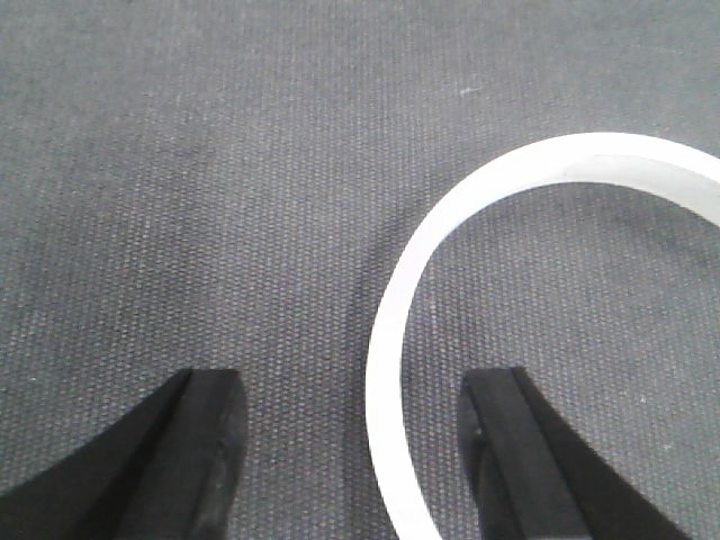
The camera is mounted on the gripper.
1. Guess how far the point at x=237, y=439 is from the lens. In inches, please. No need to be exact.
4
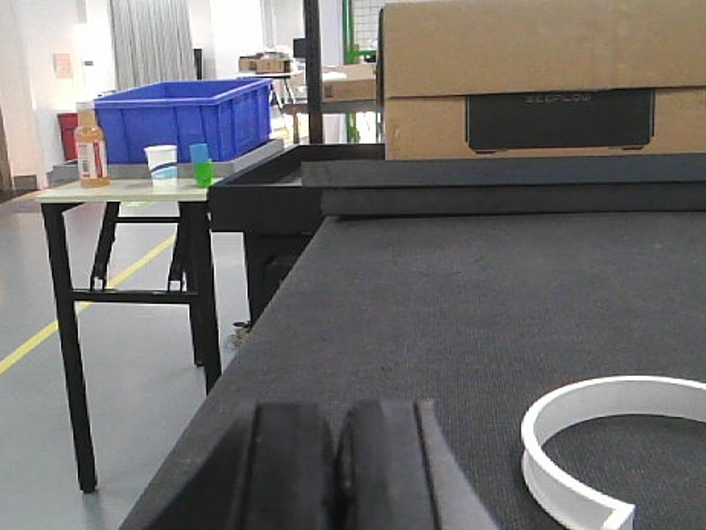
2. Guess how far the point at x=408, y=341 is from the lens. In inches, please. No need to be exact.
26
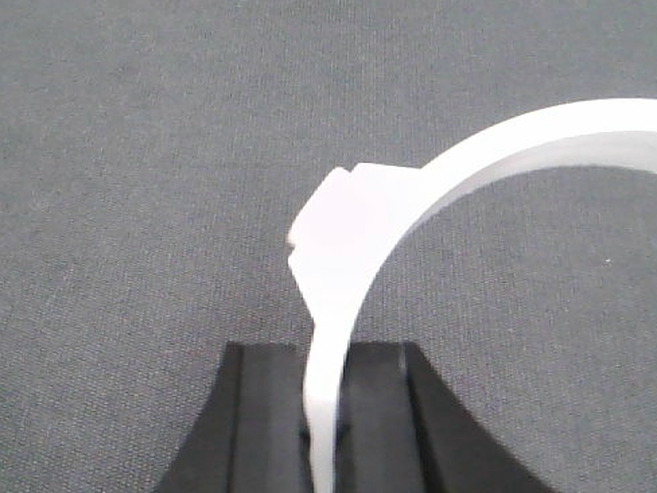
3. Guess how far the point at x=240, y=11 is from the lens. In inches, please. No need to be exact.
16
